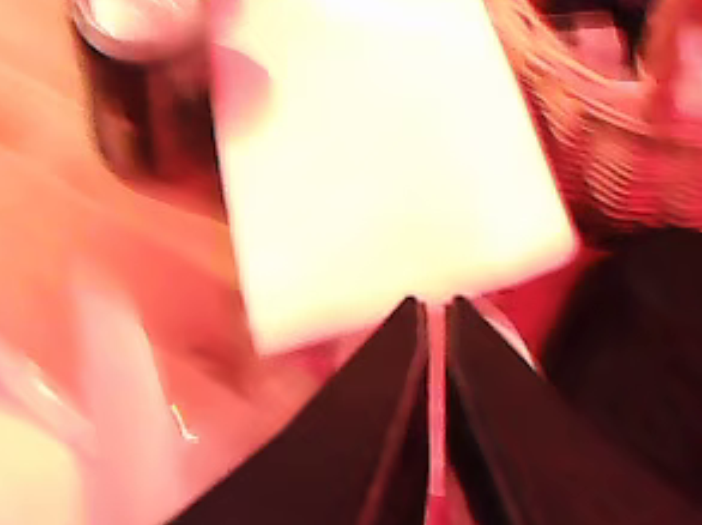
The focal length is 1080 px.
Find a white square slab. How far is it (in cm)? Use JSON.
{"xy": [377, 135], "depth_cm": 53.3}
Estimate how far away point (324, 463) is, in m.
0.090
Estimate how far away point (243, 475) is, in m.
0.088
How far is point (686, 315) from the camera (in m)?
0.508
